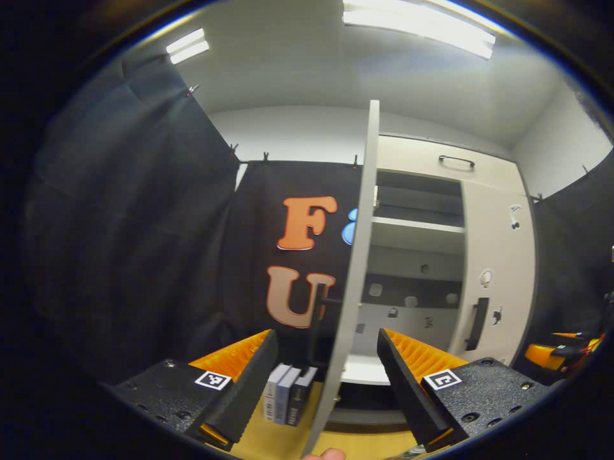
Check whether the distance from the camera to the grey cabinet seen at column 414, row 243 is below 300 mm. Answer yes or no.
No.
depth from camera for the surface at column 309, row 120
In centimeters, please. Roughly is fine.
Around 214 cm.
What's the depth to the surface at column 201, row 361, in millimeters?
About 83 mm.
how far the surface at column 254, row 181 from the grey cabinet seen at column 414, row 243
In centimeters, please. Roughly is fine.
Around 93 cm, point to point.
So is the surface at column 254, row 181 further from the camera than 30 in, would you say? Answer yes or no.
Yes.
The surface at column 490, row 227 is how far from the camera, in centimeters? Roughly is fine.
Depth: 34 cm.
